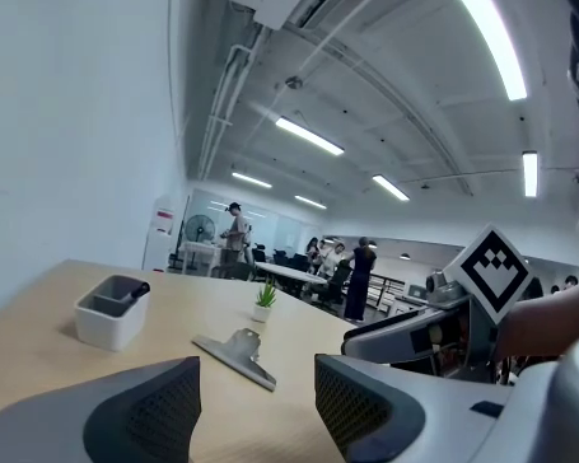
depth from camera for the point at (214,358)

27 centimeters.

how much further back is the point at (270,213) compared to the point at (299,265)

104 centimeters.

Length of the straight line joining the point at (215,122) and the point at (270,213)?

291 centimeters.

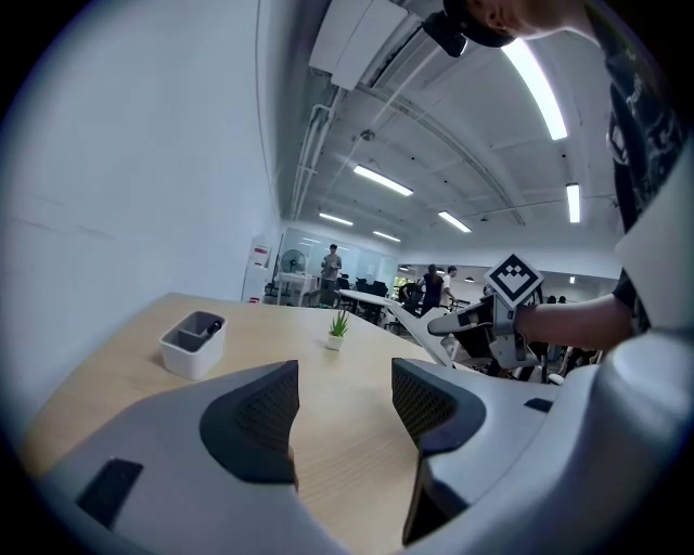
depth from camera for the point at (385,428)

22 centimeters.

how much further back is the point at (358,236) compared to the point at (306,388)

513 centimeters.

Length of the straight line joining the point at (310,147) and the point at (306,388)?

309 centimeters.

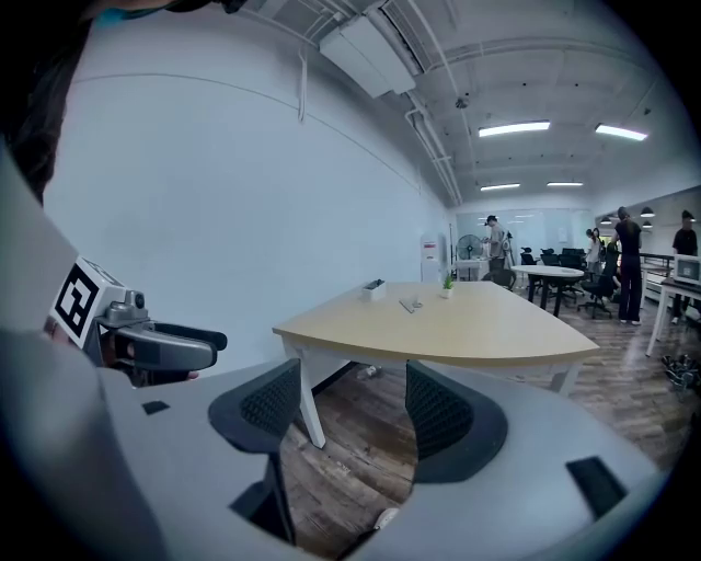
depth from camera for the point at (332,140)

119 centimeters.

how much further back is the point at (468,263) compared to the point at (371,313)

238 centimeters.

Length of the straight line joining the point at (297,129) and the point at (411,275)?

225 centimeters.

